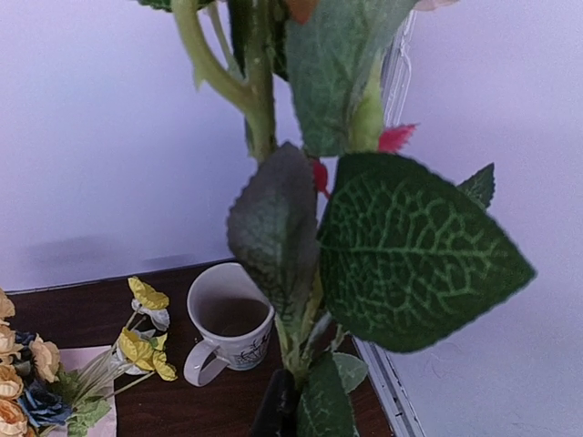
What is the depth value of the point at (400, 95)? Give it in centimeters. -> 33.0
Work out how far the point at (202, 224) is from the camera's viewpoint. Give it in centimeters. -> 44.5
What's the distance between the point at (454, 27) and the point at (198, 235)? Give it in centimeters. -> 42.7
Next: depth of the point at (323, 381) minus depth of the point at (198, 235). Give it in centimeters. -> -37.6
